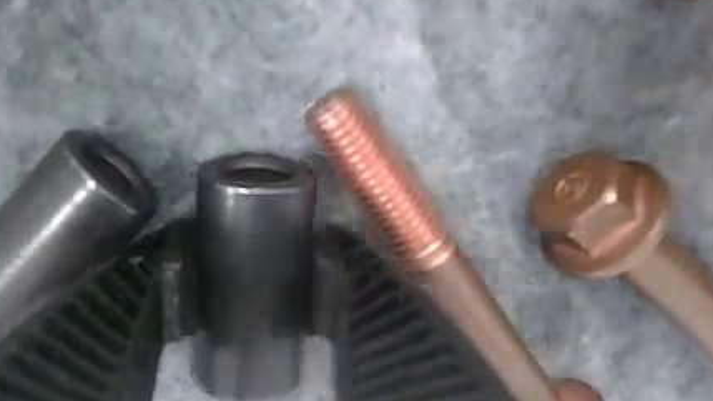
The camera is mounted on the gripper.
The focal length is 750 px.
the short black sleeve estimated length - 1.5 in
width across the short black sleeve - 0.7 in
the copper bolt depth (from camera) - 4.8 in
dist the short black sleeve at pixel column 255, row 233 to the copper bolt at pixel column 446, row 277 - 1.4 in
